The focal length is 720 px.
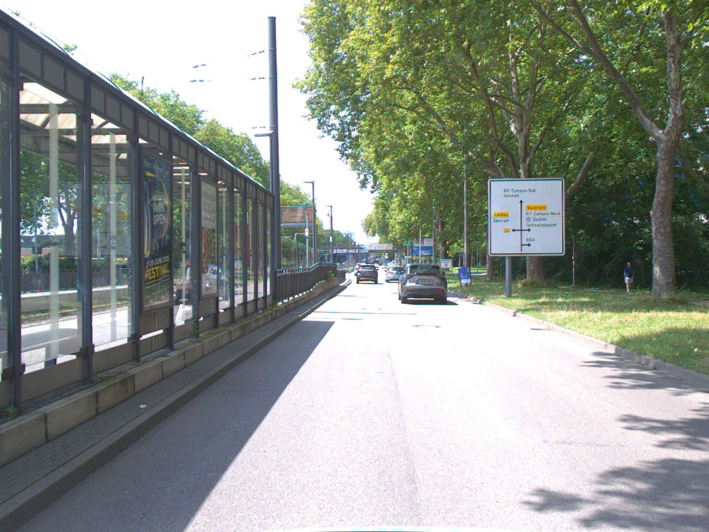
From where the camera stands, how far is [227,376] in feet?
31.5

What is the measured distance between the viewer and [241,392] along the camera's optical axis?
8.38 meters

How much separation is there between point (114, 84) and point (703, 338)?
1023 centimetres

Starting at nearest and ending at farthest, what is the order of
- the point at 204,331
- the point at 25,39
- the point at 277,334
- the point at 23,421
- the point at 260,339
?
the point at 23,421 → the point at 25,39 → the point at 204,331 → the point at 260,339 → the point at 277,334

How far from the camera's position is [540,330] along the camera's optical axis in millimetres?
17235

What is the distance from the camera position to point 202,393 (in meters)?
8.16

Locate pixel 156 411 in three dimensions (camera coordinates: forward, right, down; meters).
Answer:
(6.83, -1.88, 1.31)

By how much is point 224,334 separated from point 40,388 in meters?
5.92

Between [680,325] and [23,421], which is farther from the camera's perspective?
[680,325]

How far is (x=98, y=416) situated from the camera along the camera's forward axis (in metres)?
6.41

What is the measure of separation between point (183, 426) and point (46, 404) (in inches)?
48.5

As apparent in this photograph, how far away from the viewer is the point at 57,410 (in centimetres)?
563

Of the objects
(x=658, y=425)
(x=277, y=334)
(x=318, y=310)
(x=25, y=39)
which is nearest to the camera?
(x=25, y=39)

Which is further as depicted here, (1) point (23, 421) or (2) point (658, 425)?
(2) point (658, 425)

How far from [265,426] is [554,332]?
11.3 meters

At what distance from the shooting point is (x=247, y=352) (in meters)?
11.3

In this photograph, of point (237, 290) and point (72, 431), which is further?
point (237, 290)

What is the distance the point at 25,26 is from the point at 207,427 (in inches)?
139

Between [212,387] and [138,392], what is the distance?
1.30m

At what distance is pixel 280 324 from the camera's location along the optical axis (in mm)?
16596

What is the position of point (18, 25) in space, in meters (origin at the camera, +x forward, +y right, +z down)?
(5.41, -2.52, -1.72)

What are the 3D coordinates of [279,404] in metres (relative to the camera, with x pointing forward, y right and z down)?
(7.76, -0.81, 1.43)

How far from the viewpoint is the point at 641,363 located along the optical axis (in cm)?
1150
